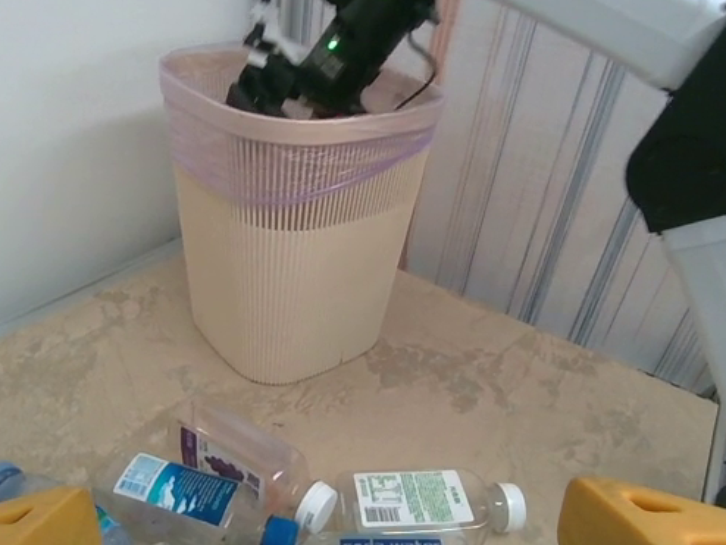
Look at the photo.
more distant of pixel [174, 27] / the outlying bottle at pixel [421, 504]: pixel [174, 27]
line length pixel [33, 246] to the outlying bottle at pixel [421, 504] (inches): 23.7
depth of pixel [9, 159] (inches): 26.4
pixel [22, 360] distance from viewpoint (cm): 60.0
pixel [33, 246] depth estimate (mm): 734
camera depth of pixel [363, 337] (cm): 67.4
